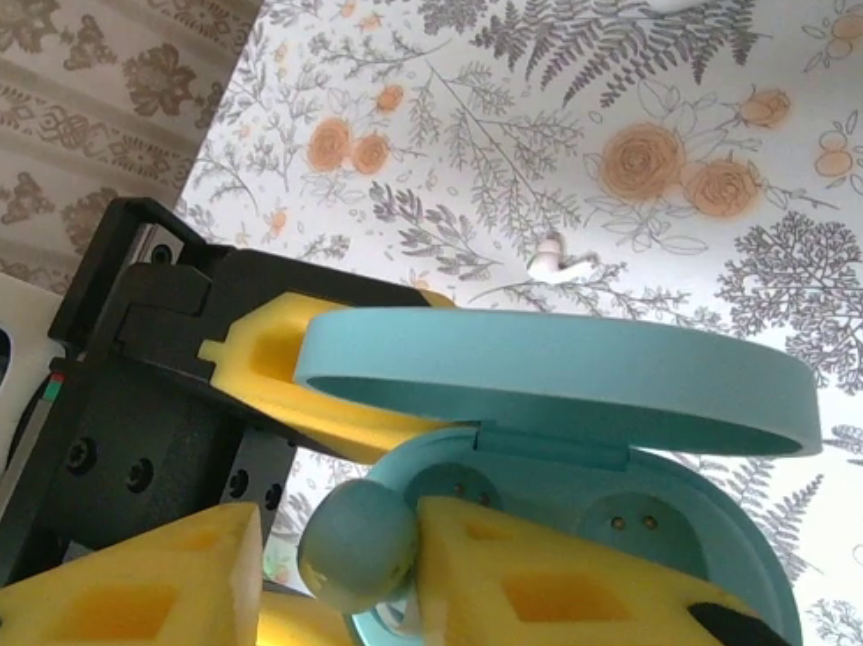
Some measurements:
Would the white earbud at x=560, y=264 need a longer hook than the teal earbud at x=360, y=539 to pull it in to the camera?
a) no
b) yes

b

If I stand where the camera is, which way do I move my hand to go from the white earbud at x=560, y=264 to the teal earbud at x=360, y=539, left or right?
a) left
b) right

a

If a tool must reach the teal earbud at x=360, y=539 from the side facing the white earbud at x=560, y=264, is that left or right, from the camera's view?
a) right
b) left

a

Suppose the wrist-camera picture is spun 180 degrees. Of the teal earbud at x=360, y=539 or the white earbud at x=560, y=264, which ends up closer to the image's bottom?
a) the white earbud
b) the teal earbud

a

